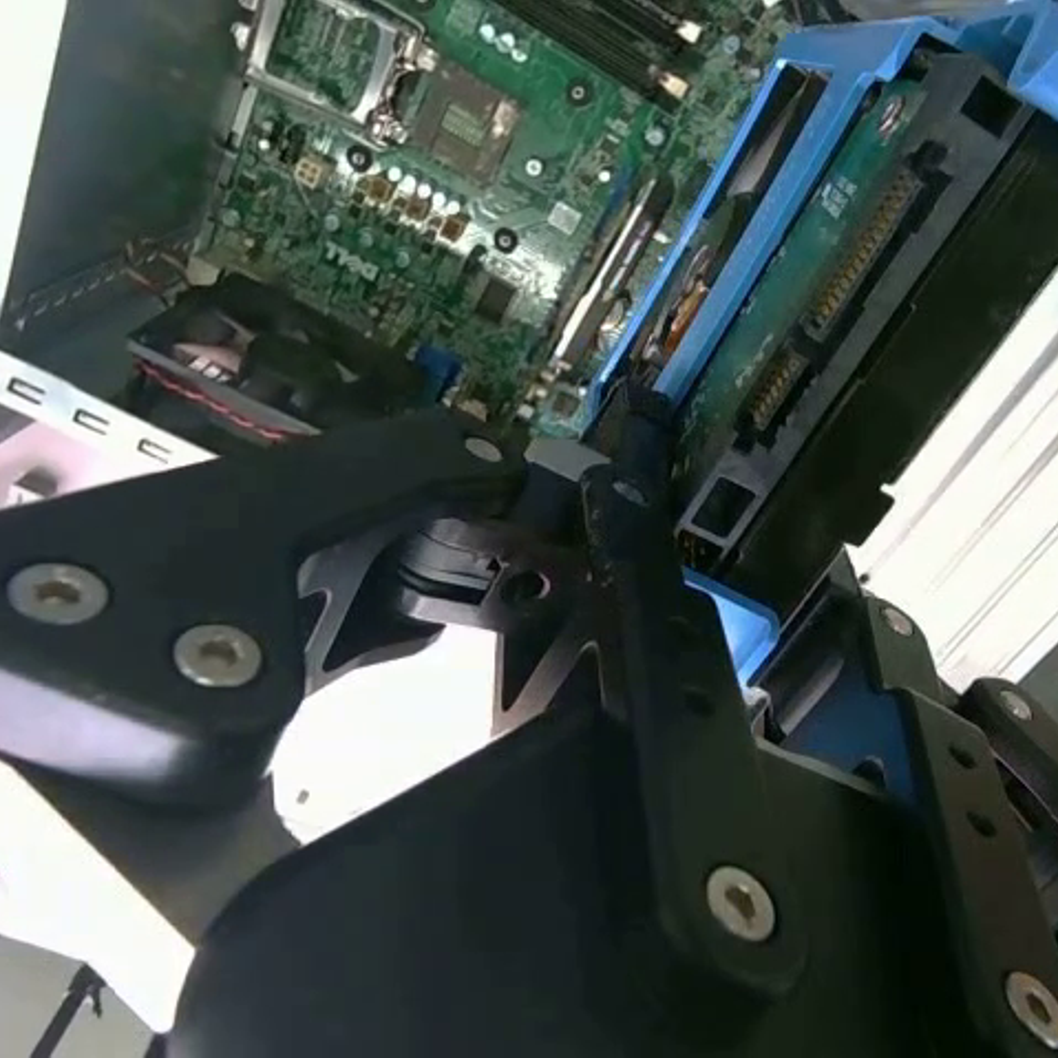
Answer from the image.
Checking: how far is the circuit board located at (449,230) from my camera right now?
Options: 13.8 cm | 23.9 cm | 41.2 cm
41.2 cm
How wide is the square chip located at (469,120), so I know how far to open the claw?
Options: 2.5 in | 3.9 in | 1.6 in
1.6 in
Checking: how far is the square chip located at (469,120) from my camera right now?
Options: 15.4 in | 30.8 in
15.4 in
